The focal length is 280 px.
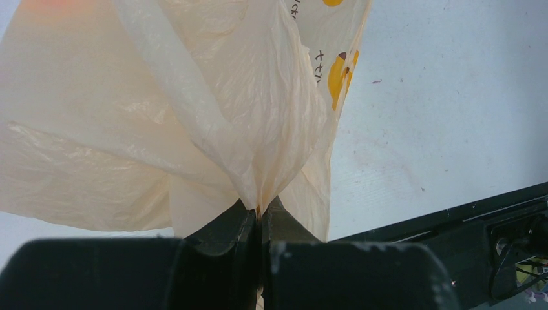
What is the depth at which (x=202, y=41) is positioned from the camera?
0.886 ft

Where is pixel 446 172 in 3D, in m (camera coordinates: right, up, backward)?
(0.256, -0.020, -0.407)

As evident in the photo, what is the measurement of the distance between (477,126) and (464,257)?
0.20 meters

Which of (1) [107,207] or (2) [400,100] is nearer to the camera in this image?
(1) [107,207]

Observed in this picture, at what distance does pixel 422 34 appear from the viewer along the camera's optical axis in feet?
1.28

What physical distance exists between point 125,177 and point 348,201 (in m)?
0.26

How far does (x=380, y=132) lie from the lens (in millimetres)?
374

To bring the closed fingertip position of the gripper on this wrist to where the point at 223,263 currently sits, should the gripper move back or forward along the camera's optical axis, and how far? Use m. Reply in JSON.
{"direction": "back", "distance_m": 0.102}

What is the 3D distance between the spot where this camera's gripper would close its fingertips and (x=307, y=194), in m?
0.18

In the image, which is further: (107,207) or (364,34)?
(364,34)

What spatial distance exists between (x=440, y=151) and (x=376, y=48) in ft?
0.58

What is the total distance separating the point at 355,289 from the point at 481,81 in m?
0.52

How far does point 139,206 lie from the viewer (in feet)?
0.92

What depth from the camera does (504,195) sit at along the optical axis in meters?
0.44

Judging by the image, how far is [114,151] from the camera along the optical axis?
0.27 m

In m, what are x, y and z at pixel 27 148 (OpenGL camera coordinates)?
(-0.228, 0.009, -0.257)

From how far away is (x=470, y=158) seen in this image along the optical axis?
1.378 feet

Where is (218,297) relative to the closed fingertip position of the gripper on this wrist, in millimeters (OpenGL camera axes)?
(-5, -10, 95)

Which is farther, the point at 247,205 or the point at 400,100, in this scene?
the point at 400,100

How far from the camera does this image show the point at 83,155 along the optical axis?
267 millimetres

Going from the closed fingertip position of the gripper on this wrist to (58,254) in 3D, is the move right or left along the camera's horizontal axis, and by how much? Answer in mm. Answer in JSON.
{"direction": "left", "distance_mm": 19}

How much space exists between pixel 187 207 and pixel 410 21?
1.248 feet

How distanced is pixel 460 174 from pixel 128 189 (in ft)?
1.47

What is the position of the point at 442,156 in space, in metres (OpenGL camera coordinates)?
(0.249, 0.003, -0.404)

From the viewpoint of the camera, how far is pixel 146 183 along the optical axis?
0.28 metres

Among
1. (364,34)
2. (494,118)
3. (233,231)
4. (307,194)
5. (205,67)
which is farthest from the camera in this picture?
(494,118)

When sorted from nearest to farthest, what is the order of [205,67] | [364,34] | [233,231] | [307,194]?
[233,231] → [205,67] → [307,194] → [364,34]
